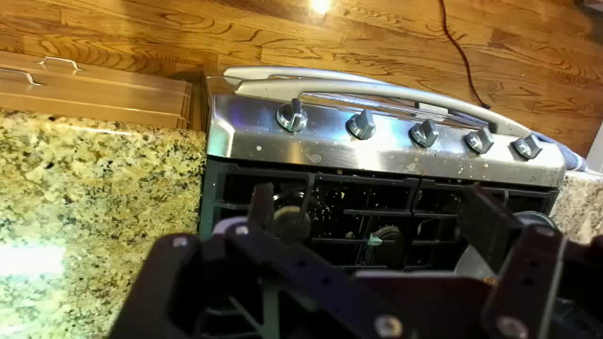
Prompt: Can you measure the spot at pixel (505, 16) to the spot at pixel (298, 138)? I need it in centimeters. Digits only.
Response: 159

Prompt: In this photo, does the spot at pixel (505, 16) lie less than 81 centimetres from the point the shot was taken from?
Response: Nope

Prompt: Depth of the spot at pixel (489, 67) from the viewer? I need it in centimeters. Digits only.
Response: 169

Prompt: please estimate depth for the spot at pixel (446, 24)
I need it in centimeters. Digits only.
Response: 156

Prompt: I'm trying to figure out if the spot at pixel (557, 68) or the spot at pixel (456, 200) is closer to the camera. Which?
Response: spot at pixel (456, 200)

Prompt: What's the straight distance from the spot at pixel (446, 24) over to the spot at pixel (557, 87)? I need it in centimeters. Digits only.
Response: 80

Prompt: The spot at pixel (557, 87) is how far from the camera? I need it in centimeters. Digits only.
Response: 185

Prompt: Tell me how far into the scene the spot at pixel (298, 138) sits, measured from the camera. I need it in centimeters. Digits only.
Response: 54

